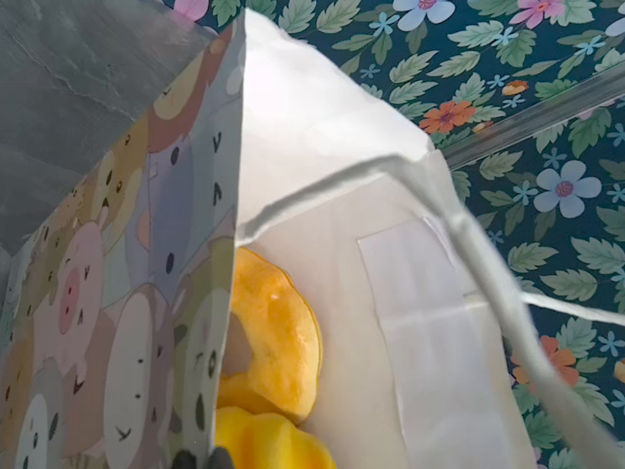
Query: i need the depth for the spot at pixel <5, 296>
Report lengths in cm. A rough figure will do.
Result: 28 cm.
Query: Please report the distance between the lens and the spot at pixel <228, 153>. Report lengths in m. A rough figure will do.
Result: 0.10 m.
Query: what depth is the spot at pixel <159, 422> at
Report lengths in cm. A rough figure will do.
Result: 10 cm.
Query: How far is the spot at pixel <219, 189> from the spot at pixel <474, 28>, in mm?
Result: 668 mm.
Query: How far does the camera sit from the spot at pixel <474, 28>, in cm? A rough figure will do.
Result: 67 cm.
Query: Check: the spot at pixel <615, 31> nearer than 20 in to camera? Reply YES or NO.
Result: NO.
